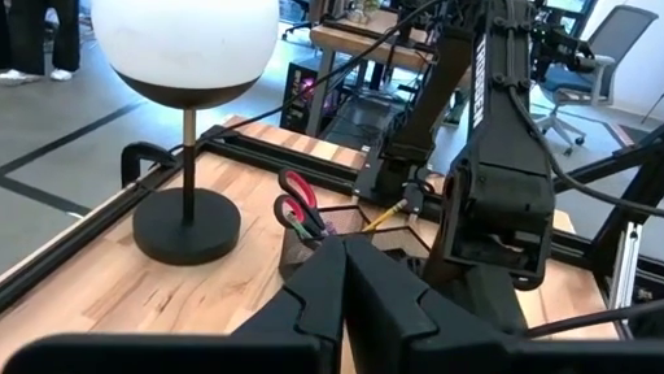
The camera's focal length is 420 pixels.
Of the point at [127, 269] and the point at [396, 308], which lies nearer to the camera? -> point at [396, 308]
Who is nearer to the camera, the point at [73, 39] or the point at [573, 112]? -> point at [73, 39]
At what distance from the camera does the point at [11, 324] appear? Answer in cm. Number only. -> 42.7
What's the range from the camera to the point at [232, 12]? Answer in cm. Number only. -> 40.1
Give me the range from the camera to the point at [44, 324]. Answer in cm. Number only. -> 43.6
